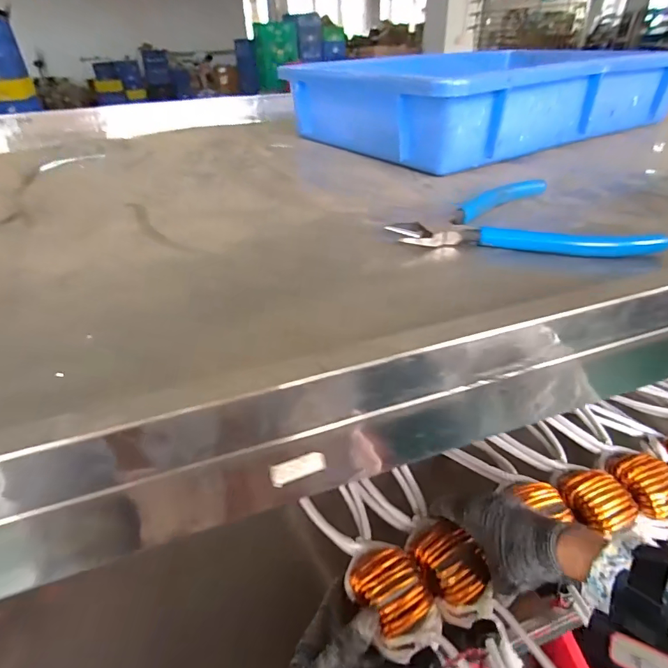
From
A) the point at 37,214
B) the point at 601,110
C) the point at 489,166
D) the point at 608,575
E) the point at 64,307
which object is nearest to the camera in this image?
the point at 64,307

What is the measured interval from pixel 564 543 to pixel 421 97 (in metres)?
0.382

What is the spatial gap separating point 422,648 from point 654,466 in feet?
1.120

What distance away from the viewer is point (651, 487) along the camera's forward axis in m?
0.479

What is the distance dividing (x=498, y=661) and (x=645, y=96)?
0.614 metres

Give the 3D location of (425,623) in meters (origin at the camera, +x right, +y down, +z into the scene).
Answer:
(0.084, 0.266, 0.384)

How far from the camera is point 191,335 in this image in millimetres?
194

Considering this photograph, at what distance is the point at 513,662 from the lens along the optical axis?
0.387 m

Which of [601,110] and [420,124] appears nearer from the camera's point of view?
[420,124]

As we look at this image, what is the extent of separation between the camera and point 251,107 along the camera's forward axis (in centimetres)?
82.6

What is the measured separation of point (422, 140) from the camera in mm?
364

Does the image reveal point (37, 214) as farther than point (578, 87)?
No

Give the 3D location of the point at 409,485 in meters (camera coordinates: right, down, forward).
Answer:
(0.092, 0.184, 0.511)

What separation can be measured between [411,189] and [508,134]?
12.1 cm

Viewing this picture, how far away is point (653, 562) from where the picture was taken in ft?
0.960

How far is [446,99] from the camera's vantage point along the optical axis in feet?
1.081

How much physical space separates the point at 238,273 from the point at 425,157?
22.8cm

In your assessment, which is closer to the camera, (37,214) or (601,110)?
(37,214)

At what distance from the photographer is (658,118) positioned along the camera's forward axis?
1.663ft

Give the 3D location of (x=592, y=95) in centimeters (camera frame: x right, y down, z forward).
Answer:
(25.9, -24.0, 42.2)

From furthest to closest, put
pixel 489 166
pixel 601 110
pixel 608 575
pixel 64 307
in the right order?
pixel 601 110 > pixel 489 166 > pixel 608 575 > pixel 64 307

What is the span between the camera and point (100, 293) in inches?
9.06

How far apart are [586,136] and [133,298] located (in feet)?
1.559
